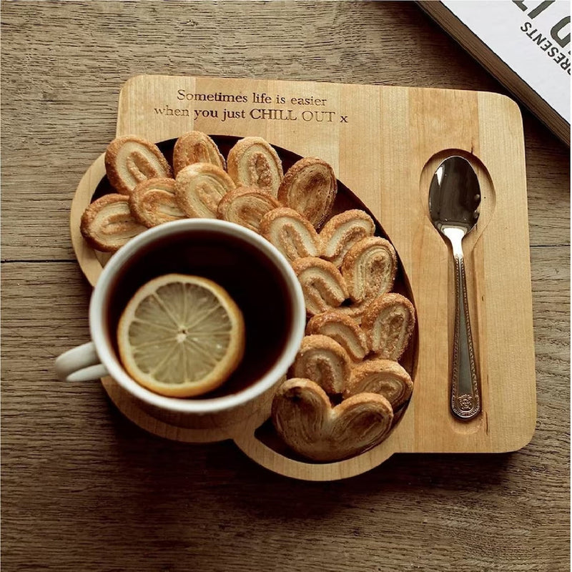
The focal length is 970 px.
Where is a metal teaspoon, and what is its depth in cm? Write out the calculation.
Pixel: (455, 229)
Edges: (452, 158), (467, 420)
Apparent size = √((467 - 452)² + (420 - 158)²) = 262 px
Physical size ≈ 14.2 cm
Depth = focal length × physical size / apparent size = 970 × 14.2 / 262 = 52.6 cm
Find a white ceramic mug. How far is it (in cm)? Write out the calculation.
Pixel: (234, 274)
Edges: (56, 360), (302, 300)
Apparent size = √((302 - 56)² + (360 - 300)²) = 253 px
Physical size ≈ 11.3 cm
Depth = focal length × physical size / apparent size = 970 × 11.3 / 253 = 43.3 cm
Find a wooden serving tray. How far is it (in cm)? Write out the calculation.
Pixel: (396, 196)
Edges: (228, 79), (535, 418)
Apparent size = √((535 - 228)² + (418 - 79)²) = 457 px
Physical size ≈ 24.8 cm
Depth = focal length × physical size / apparent size = 970 × 24.8 / 457 = 52.6 cm
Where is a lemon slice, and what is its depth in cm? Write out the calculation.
Pixel: (180, 335)
Edges: (117, 341), (243, 331)
Apparent size = √((243 - 117)² + (341 - 331)²) = 126 px
Physical size ≈ 5.5 cm
Depth = focal length × physical size / apparent size = 970 × 5.5 / 126 = 42.3 cm
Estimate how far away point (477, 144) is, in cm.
54.1
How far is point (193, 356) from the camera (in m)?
0.43
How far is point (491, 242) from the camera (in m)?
0.53
